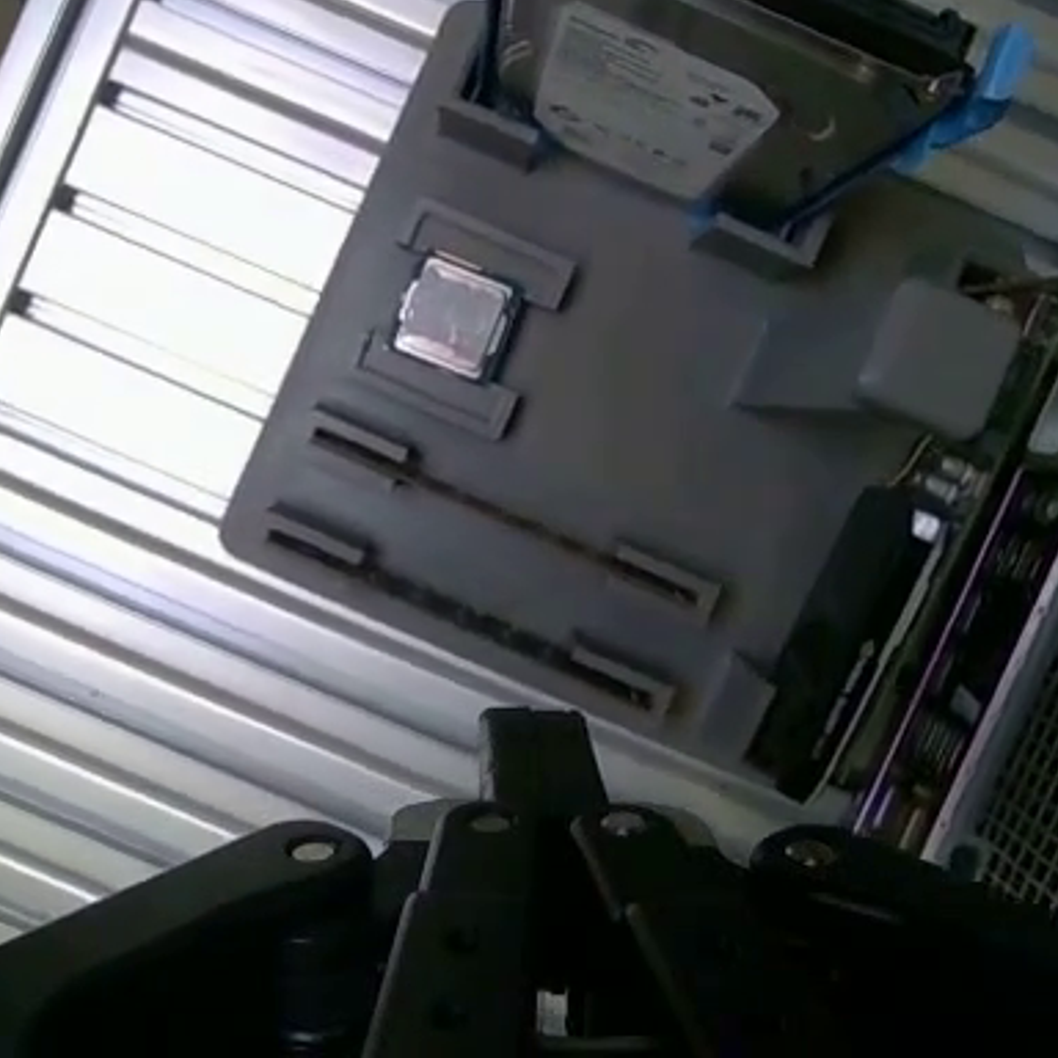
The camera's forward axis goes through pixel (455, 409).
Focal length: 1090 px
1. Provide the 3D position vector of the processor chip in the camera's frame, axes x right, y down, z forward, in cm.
[0.1, -3.1, 35.7]
